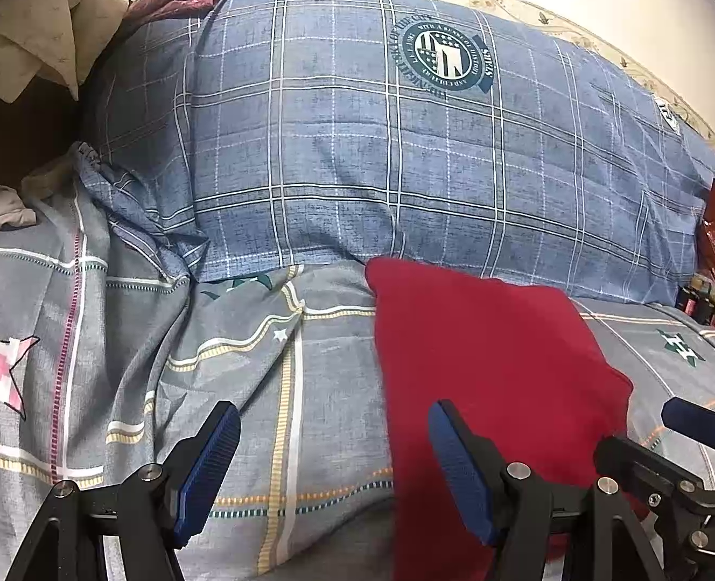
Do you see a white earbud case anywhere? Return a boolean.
False
distance camera the garment at pixel 485,381
Don't guess: give "skip" if it isn't shown.
7.8 inches.
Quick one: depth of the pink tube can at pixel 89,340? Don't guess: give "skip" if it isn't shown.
skip
